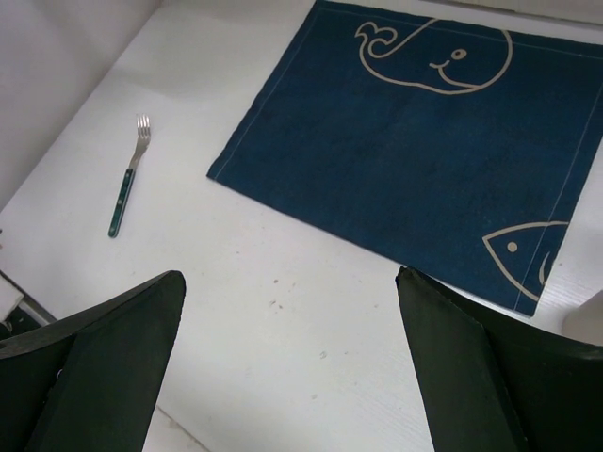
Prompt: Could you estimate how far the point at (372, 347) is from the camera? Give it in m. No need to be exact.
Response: 0.42 metres

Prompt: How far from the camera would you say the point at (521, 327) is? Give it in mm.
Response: 87 millimetres

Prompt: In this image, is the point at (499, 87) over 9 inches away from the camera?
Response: Yes

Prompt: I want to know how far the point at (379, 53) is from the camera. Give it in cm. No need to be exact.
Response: 56 centimetres

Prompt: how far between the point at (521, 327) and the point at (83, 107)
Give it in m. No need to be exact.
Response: 0.81 metres

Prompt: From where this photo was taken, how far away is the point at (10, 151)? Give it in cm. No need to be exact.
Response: 65 centimetres

